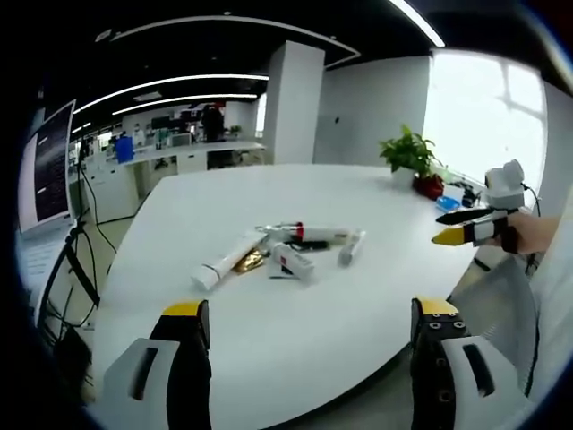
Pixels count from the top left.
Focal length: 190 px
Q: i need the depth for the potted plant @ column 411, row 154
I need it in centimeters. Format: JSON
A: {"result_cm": 88.8}
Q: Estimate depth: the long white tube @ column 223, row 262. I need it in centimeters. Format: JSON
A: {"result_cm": 30.4}
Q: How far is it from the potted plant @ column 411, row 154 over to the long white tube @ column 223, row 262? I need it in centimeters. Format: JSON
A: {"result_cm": 103.3}
